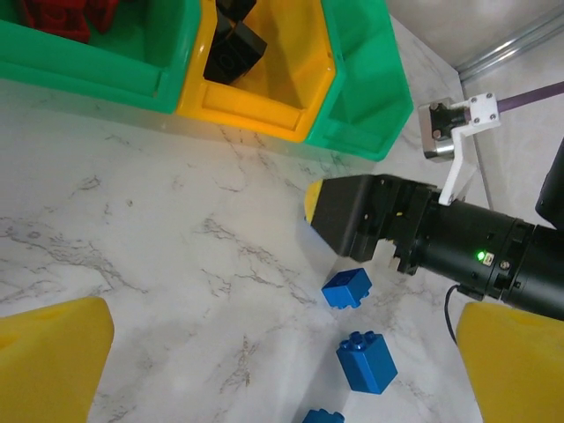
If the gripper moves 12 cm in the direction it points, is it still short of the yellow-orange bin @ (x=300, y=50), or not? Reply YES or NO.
YES
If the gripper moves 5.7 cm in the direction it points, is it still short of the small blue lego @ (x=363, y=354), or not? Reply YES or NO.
YES
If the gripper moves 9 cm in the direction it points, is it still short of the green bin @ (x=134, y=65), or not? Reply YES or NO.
YES
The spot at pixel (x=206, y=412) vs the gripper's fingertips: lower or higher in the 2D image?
lower
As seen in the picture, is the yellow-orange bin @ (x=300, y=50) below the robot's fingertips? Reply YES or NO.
NO
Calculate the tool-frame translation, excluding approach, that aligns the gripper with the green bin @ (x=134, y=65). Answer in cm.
9 cm to the left, then 5 cm up
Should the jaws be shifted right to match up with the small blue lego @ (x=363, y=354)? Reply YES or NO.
YES
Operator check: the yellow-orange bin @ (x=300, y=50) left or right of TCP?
right
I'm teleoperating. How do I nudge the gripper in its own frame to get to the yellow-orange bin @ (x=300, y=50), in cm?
1 cm to the right, then 4 cm up, then 28 cm forward
